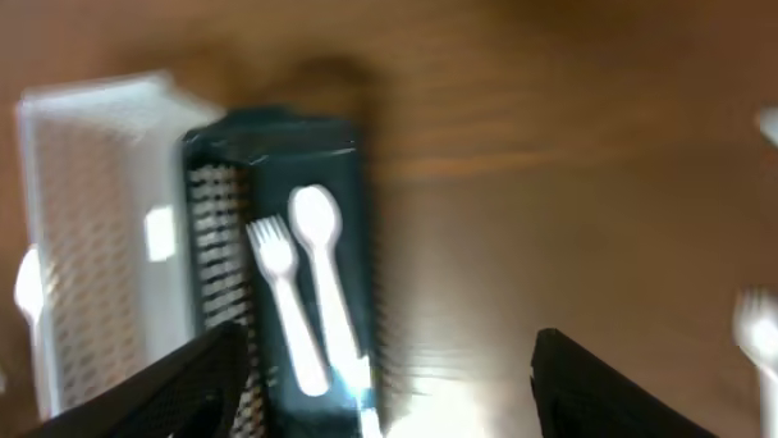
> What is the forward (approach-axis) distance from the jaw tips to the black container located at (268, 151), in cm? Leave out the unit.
26.2
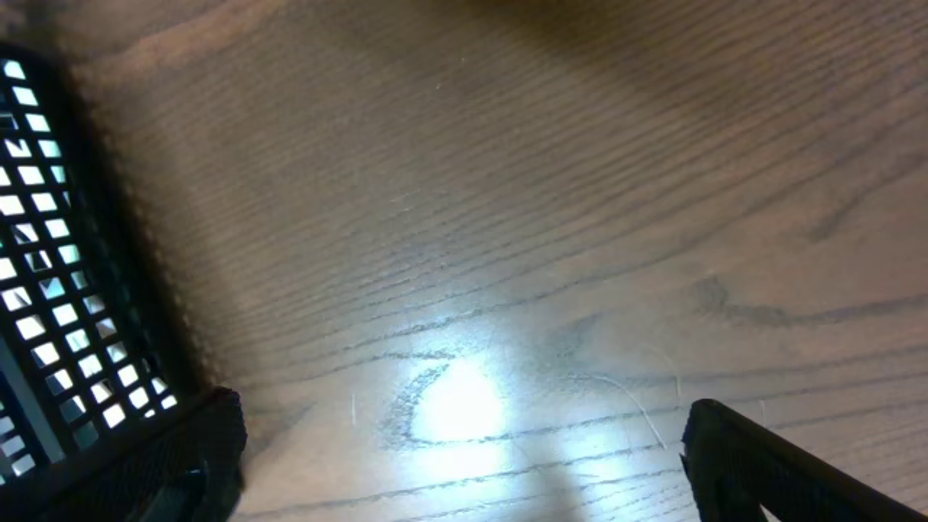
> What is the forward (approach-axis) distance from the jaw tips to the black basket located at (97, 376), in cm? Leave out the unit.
9.1
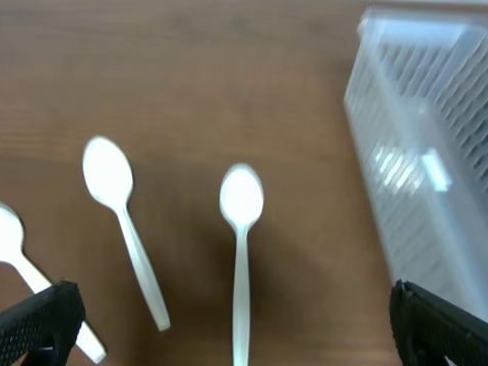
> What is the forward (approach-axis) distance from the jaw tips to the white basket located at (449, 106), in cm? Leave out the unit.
28.1
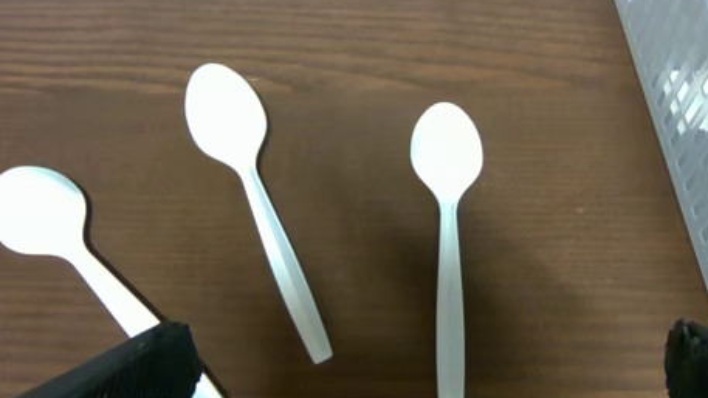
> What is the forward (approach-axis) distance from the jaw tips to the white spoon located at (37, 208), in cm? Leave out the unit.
13.2
